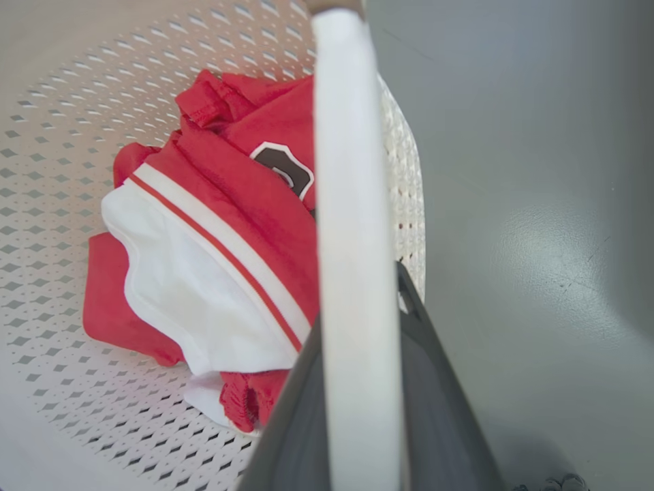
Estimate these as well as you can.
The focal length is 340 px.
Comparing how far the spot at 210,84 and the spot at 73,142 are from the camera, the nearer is the spot at 210,84.
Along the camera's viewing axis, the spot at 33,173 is 21.1 cm out.
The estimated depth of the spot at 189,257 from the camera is 15.8 cm.
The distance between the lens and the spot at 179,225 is 15.6 cm.
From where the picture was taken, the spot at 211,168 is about 16.6 cm away.
